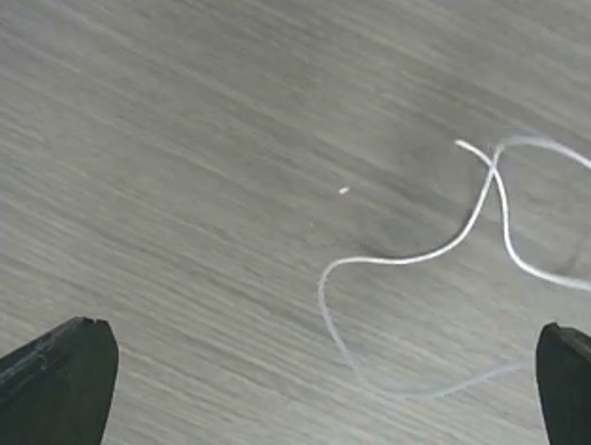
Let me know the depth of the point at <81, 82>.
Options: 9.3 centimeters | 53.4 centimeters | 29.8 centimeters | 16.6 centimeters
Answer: 29.8 centimeters
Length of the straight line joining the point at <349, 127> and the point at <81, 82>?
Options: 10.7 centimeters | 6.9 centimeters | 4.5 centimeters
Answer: 10.7 centimeters
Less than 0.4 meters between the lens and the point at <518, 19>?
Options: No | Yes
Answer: Yes
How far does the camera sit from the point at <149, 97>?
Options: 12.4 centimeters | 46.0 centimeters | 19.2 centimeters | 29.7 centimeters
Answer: 29.7 centimeters
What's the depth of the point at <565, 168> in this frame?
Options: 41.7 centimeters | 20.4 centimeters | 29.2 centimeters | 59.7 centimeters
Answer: 29.2 centimeters
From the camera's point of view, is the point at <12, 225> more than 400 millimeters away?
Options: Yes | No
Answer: No
